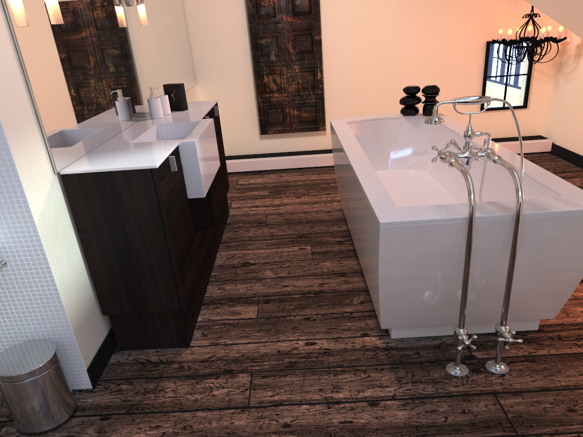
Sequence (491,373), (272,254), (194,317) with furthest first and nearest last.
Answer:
1. (272,254)
2. (194,317)
3. (491,373)

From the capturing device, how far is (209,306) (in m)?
2.60

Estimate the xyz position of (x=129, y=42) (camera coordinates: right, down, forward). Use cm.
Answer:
(-92, -111, 287)

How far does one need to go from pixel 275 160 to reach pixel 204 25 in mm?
1387

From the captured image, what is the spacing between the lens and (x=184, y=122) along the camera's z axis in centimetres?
277

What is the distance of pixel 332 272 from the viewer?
113 inches

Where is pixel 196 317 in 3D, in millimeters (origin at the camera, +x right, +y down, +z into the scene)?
(-464, 385, 2469)

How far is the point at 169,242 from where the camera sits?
79.3 inches

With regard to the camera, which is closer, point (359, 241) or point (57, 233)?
point (57, 233)

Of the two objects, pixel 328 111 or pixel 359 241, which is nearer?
pixel 359 241

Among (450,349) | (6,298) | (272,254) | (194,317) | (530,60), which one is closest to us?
(6,298)

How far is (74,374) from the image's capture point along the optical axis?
202 centimetres

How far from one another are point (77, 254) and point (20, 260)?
25cm

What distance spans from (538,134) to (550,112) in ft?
0.80

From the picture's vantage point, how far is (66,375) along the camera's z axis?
1.91m

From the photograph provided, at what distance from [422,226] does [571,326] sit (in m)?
1.02

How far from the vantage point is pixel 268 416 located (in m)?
1.86

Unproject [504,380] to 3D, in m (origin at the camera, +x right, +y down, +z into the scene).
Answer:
(0.82, 0.55, 1.94)

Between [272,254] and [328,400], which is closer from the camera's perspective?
[328,400]

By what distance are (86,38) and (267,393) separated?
5.68 feet

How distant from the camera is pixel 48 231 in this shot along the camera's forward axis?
1.78 metres

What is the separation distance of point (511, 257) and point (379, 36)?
3517 mm

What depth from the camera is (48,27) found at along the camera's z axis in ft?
6.24
